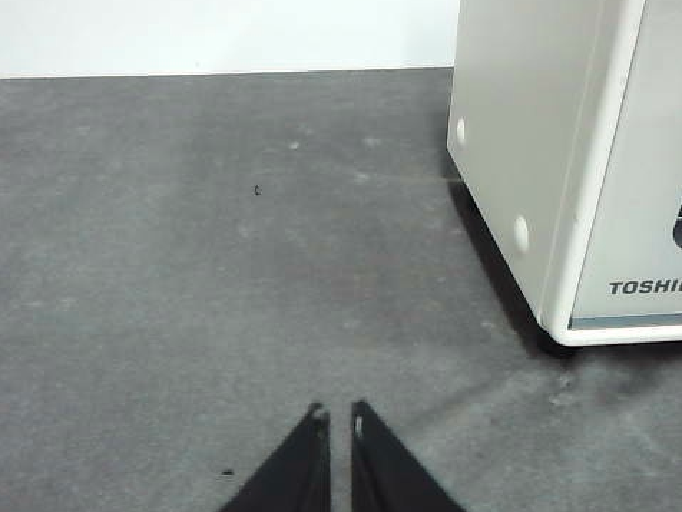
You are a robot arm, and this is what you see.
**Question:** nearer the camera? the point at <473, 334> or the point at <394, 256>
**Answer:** point at <473, 334>

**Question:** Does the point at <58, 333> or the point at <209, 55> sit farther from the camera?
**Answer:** point at <209, 55>

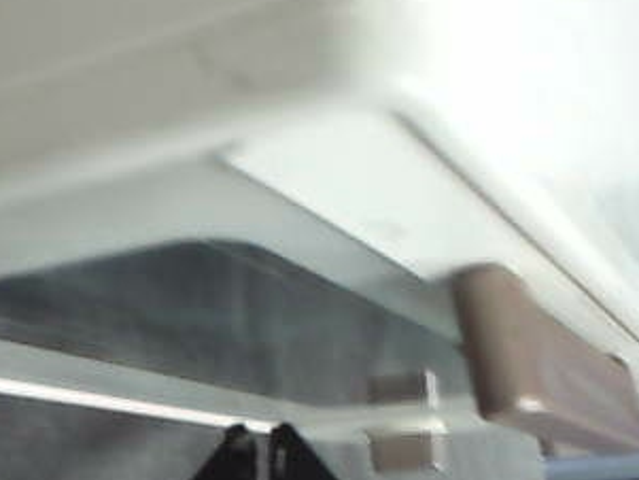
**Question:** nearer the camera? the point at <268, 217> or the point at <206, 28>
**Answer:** point at <206, 28>

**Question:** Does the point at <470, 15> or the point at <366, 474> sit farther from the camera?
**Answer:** point at <366, 474>

